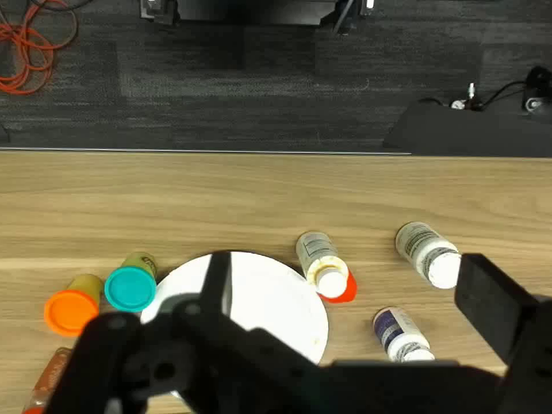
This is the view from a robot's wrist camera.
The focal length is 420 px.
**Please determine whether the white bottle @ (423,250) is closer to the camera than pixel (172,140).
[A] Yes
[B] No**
[A] Yes

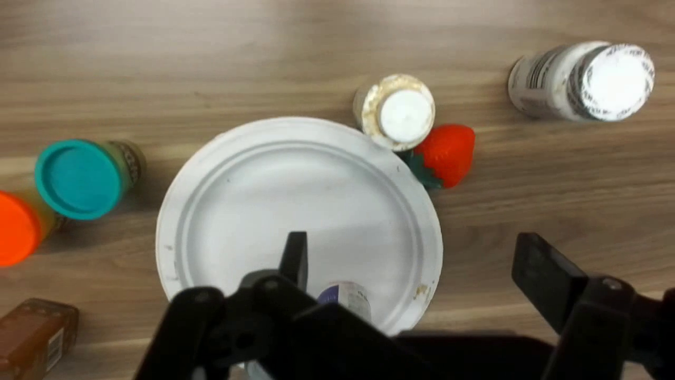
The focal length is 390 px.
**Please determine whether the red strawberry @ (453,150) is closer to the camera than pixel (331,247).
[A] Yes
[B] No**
[A] Yes

